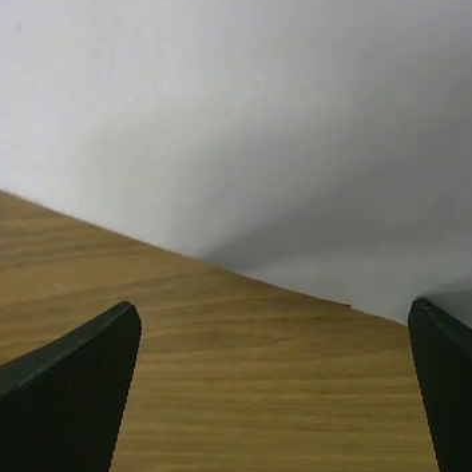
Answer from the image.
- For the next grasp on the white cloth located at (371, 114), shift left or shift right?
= right
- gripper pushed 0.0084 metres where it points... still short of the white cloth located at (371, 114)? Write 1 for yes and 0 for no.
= 1
